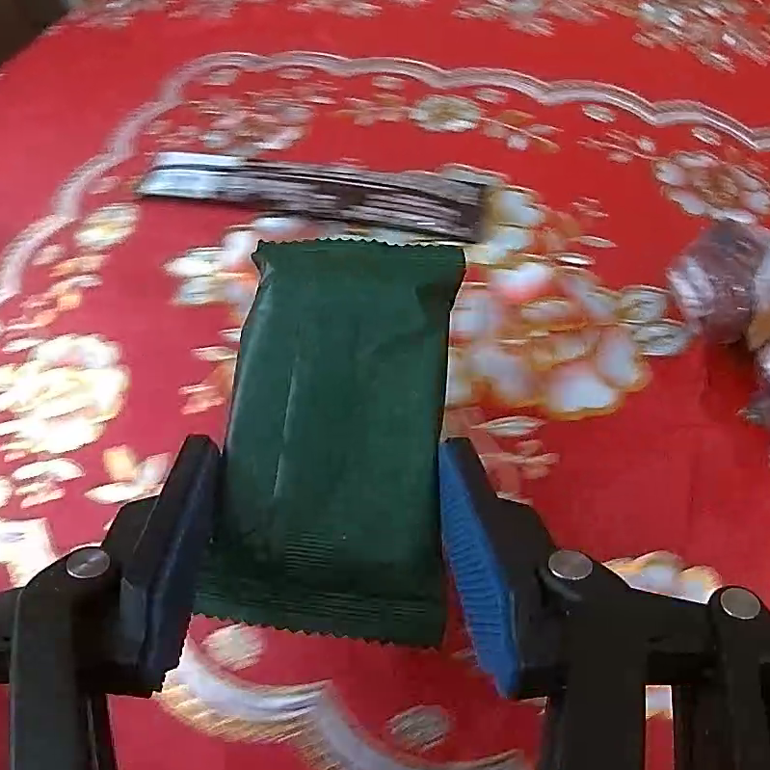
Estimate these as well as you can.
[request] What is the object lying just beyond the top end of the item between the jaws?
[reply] A long, thin stick-shaped packet
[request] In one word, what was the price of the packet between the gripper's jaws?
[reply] Unknown
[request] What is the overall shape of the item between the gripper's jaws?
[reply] Roughly rectangular
[request] Judging by the image, how wide do you think the dark green packet at (x=336, y=425) is (m)? A rough figure will do. Return JSON.
[reply] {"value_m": 0.04}
